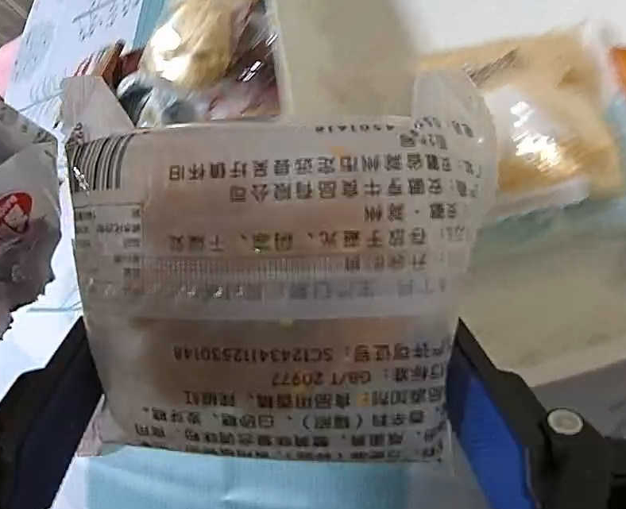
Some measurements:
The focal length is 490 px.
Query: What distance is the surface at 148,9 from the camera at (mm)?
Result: 391 millimetres
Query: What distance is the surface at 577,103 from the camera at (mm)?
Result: 216 millimetres
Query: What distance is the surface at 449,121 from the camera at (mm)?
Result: 94 millimetres
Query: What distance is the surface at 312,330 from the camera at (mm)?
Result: 95 millimetres
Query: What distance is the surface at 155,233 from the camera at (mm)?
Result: 91 millimetres
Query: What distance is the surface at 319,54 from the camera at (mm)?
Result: 272 millimetres
